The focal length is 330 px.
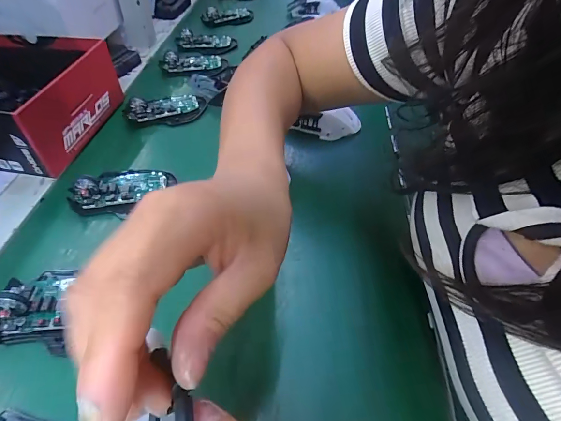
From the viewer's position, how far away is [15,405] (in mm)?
219

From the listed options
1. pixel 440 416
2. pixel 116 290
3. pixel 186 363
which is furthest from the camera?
pixel 440 416

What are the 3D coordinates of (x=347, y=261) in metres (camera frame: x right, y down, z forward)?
(0.062, 0.049, 0.323)

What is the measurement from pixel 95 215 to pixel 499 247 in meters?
0.352

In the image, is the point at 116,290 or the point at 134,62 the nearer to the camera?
the point at 116,290

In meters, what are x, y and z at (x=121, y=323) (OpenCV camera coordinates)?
(-0.046, 0.033, 0.091)

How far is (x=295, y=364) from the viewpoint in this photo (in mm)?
271

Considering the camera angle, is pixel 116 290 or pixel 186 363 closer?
pixel 116 290

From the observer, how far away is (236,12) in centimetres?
71.6

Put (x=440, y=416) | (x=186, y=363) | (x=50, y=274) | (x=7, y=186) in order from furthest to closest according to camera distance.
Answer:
(x=7, y=186)
(x=50, y=274)
(x=440, y=416)
(x=186, y=363)

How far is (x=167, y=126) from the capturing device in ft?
1.464

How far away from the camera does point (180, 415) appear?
0.418 feet

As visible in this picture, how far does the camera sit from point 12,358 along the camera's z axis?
0.240m

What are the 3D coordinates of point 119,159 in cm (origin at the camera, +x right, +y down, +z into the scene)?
(-22.2, -6.9, 43.1)

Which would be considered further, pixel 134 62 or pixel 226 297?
pixel 134 62

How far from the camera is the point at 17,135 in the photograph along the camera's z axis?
12.95 inches

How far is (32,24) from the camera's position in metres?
0.455

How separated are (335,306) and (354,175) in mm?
170

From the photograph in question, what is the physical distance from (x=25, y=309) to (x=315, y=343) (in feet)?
0.796

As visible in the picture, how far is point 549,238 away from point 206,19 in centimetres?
71.1

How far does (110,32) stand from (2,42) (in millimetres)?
173

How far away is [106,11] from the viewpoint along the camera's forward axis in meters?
0.521

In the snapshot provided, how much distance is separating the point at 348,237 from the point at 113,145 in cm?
33.4
